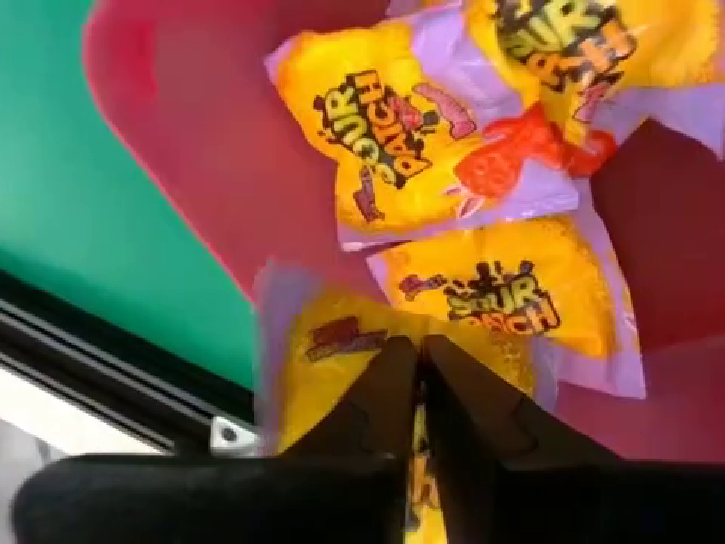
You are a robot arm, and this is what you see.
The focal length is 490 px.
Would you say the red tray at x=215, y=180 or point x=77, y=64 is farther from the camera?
Point x=77, y=64.
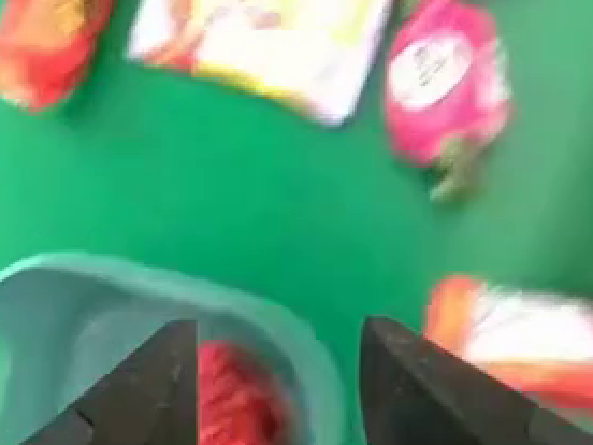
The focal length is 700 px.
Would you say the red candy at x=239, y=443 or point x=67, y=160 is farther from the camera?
Point x=67, y=160.
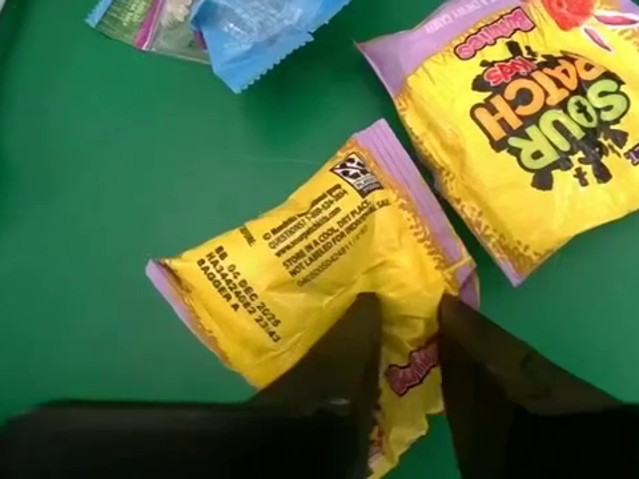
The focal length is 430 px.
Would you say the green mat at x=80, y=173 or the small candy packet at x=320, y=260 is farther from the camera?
The green mat.
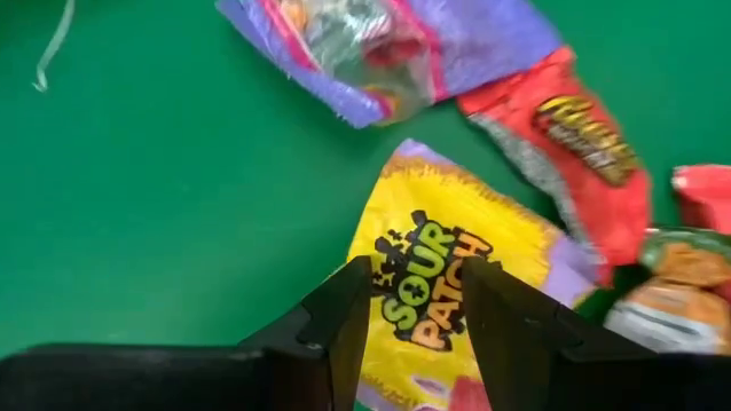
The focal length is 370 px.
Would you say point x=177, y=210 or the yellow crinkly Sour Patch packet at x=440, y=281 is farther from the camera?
Point x=177, y=210.
